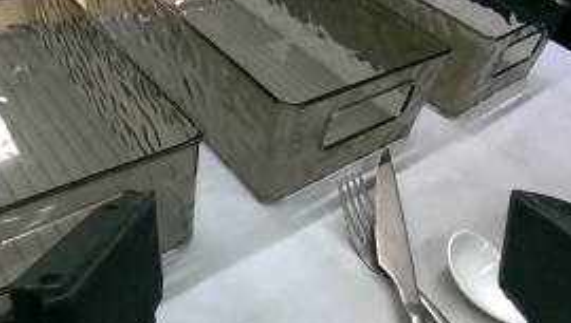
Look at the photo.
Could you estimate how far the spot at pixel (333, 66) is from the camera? 40.7 centimetres, roughly.
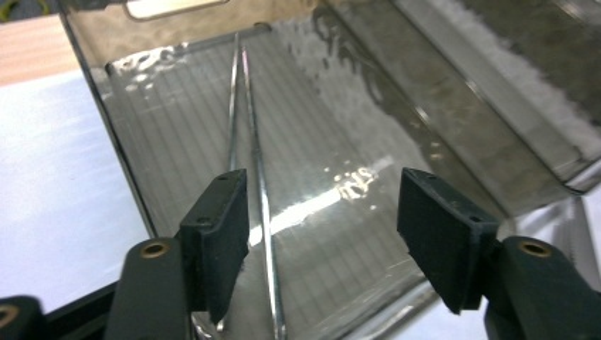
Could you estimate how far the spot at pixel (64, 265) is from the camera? 18.0 centimetres, roughly.
